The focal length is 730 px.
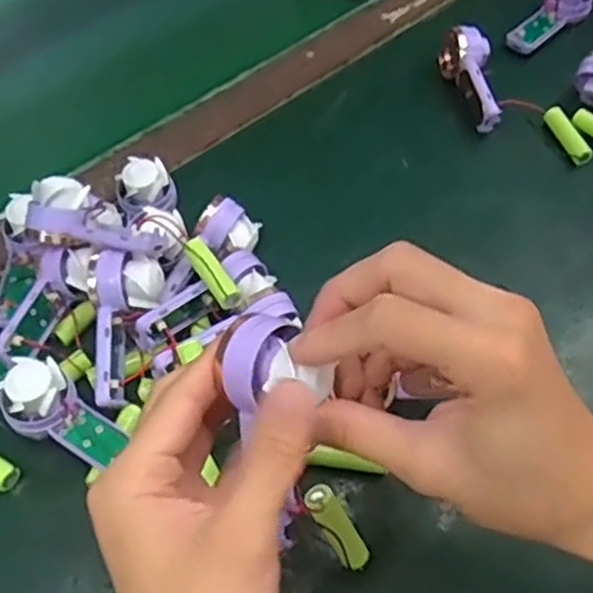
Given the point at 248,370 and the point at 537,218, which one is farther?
the point at 537,218

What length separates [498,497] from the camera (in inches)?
10.15

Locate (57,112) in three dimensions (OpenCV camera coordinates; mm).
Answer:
(-272, -210, 839)

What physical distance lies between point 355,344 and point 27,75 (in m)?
0.685

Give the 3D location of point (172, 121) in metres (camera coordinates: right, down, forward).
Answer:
(-0.099, -0.139, 0.585)

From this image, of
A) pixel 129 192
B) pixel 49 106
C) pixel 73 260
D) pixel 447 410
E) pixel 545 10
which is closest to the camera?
pixel 447 410

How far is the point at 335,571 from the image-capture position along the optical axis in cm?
37.4

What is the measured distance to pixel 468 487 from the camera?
26.0 centimetres

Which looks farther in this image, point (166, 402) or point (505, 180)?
point (505, 180)

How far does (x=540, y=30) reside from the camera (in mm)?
607

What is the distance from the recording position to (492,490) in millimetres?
257

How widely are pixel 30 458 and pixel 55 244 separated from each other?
0.125 m

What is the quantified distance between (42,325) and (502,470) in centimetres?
29.5

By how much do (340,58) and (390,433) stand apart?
420 millimetres

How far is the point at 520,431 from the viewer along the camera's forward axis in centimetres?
24.3

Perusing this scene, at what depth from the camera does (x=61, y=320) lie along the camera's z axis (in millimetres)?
448

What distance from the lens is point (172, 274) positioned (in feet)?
1.482

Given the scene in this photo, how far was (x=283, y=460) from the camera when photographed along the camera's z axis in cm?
25.0

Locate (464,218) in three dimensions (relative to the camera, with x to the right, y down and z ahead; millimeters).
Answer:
(117, -55, 512)

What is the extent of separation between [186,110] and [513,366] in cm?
42.1

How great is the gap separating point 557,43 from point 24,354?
48.7 centimetres

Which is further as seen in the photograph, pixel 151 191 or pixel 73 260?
pixel 151 191

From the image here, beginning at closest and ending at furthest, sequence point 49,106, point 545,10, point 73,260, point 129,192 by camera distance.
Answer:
point 73,260 < point 129,192 < point 545,10 < point 49,106
